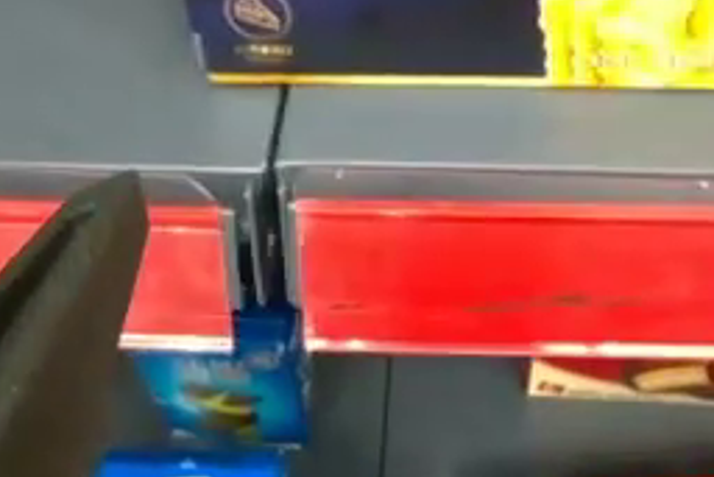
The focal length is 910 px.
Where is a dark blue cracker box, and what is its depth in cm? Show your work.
Position in the image: (232, 391)
Opposite edges: (140, 376), (305, 376)
Size in pixels = 305 - 140 = 165 px
True size ≈ 9.9 cm
Distance = focal length * true size / size in pixels = 910 * 9.9 / 165 = 54.6 cm
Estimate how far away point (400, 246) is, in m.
0.220
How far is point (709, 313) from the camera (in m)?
0.225
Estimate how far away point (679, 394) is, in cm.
62.5
